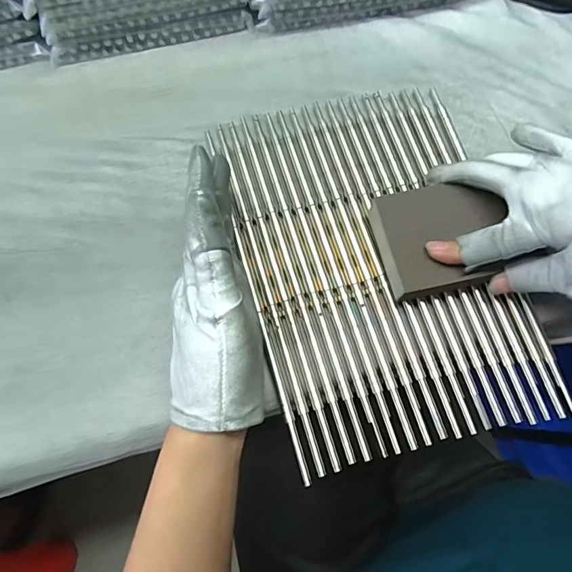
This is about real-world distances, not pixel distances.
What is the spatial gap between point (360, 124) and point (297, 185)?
0.247 feet

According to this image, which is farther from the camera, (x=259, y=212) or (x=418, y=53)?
(x=418, y=53)

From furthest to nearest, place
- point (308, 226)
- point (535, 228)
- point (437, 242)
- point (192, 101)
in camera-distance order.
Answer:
point (192, 101) → point (308, 226) → point (437, 242) → point (535, 228)

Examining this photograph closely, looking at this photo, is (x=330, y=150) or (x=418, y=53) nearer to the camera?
(x=330, y=150)

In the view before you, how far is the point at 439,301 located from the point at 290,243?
0.11m

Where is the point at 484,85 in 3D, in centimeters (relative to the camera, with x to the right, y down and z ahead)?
(16.4, -16.6, 34.4)

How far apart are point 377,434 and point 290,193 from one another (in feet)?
0.58

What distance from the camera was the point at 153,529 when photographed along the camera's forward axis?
0.734 feet

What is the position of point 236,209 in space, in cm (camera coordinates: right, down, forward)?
(-3.7, -5.6, 30.6)

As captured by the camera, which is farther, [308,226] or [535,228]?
[308,226]

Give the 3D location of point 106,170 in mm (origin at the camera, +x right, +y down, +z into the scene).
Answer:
(-139, -90, 325)

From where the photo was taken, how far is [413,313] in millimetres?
284

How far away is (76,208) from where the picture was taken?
0.31 metres

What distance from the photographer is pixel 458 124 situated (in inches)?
13.18

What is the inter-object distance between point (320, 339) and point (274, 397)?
4.8 cm

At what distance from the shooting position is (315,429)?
10.30 inches

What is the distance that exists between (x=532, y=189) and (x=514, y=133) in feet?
0.25

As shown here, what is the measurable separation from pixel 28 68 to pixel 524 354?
1.465 ft

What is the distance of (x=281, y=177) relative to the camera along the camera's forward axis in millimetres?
314

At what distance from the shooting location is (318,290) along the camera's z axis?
0.945 ft

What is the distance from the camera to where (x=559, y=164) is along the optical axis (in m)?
0.24

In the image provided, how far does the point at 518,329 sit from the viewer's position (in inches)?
11.05

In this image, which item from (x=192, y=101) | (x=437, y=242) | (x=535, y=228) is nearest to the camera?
(x=535, y=228)
